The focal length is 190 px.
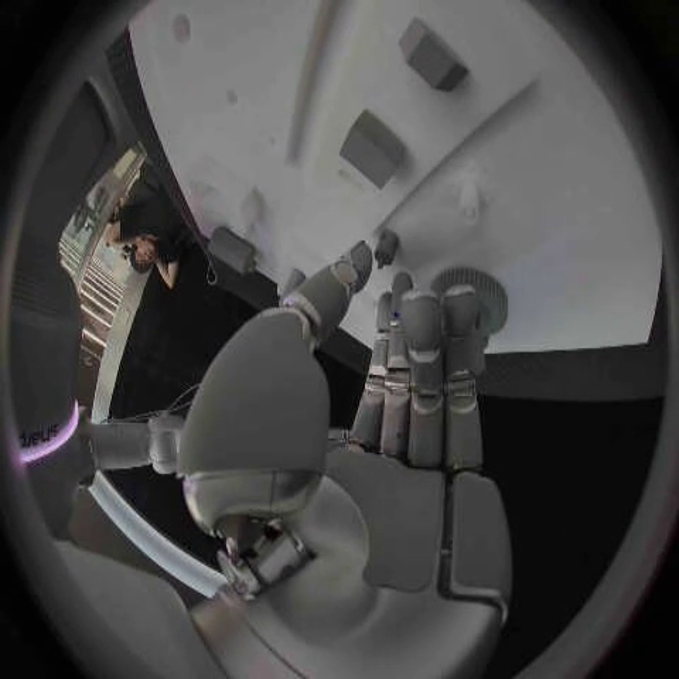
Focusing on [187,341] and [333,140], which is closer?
[333,140]

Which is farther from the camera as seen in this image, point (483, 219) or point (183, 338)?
point (183, 338)

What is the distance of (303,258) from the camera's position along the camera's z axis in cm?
18.7

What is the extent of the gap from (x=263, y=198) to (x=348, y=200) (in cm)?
8.5

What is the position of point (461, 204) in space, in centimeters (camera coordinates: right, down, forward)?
(5.2, -4.7, 6.7)

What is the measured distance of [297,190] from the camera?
12.0 centimetres

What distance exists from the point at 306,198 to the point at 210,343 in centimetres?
159.3

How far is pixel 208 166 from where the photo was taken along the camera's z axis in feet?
0.372

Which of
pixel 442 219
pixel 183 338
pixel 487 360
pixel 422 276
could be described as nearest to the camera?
pixel 442 219

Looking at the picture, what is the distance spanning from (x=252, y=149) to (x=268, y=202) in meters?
0.048

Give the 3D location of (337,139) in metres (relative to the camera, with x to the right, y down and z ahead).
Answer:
(-0.003, -0.078, 0.074)

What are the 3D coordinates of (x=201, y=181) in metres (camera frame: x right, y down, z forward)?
(-0.119, -0.107, 0.115)

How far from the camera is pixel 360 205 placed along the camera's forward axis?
0.106m

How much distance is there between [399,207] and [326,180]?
45 mm

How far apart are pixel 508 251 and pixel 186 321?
182.4 centimetres

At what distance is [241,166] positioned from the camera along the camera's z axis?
0.115m

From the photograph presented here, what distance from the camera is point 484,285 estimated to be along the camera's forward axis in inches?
3.97

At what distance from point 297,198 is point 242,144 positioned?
0.053 meters

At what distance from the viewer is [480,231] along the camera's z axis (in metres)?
0.083

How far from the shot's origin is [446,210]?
8.5 centimetres

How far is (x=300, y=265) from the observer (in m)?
0.195

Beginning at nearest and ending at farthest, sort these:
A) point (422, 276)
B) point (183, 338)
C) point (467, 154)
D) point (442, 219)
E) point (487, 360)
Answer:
1. point (467, 154)
2. point (442, 219)
3. point (422, 276)
4. point (487, 360)
5. point (183, 338)

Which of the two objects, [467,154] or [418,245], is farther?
[418,245]
